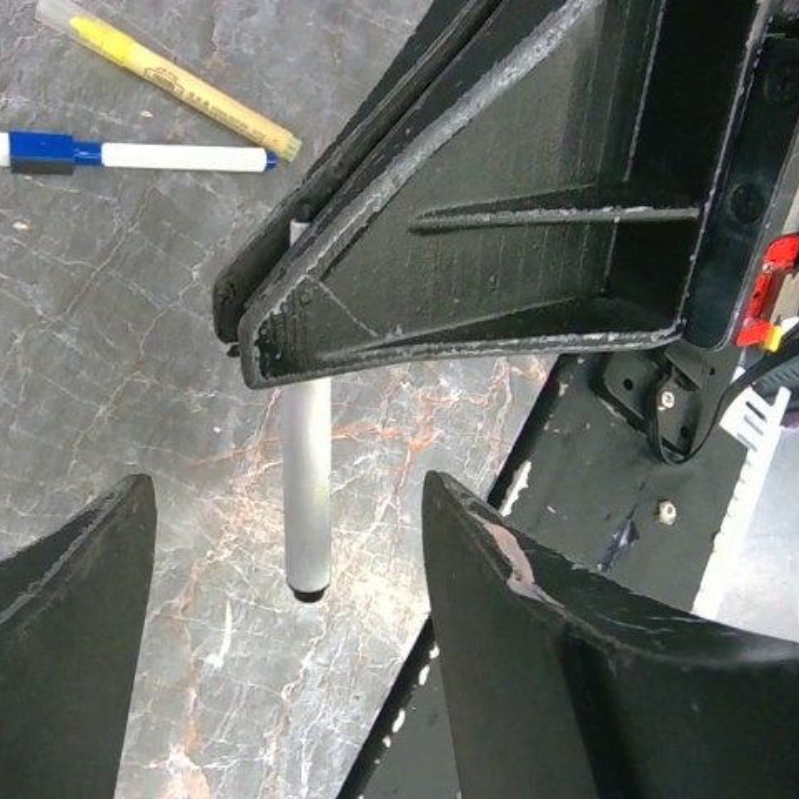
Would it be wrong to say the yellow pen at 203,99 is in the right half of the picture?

yes

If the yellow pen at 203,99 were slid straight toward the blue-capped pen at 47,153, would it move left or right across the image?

left

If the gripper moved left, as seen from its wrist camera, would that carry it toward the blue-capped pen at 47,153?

yes

